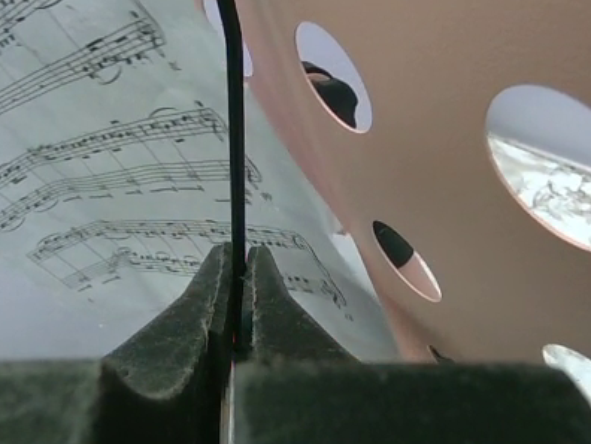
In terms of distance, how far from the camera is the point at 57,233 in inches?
9.30

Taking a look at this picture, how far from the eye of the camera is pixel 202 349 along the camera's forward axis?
0.273 feet

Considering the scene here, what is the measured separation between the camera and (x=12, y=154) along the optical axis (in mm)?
203

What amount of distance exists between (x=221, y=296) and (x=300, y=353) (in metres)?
0.03

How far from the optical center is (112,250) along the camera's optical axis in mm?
243

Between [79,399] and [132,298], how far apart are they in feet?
0.79

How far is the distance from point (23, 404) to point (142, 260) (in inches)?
8.55

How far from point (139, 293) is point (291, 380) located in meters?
0.24

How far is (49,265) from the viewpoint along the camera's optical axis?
0.25 meters

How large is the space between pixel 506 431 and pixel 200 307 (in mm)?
74

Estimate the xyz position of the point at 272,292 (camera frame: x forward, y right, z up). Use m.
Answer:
(0.109, -0.004, -0.013)

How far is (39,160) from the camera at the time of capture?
20.4 centimetres

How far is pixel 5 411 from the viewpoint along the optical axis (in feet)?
0.10

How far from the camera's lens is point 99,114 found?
18.0cm

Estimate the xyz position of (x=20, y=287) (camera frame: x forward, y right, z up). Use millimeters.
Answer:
(730, -349, -83)

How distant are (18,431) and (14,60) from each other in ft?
0.54

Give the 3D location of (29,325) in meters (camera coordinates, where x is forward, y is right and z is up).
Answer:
(0.758, -0.349, -0.134)

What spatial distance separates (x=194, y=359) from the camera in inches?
3.10
